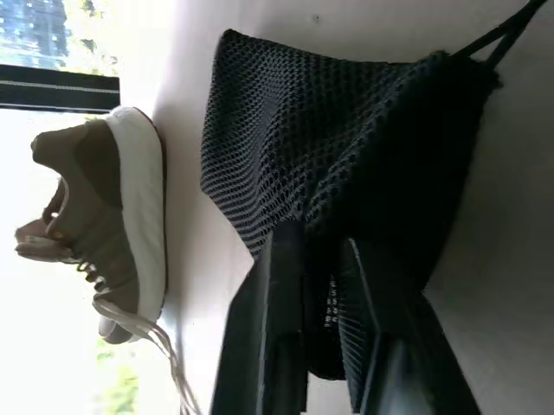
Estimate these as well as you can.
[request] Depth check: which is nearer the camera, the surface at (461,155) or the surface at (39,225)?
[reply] surface at (461,155)
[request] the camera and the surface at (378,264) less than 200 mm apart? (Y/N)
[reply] Y
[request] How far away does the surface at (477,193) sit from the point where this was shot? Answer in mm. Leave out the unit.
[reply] 83
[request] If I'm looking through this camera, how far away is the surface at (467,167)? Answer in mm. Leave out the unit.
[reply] 83
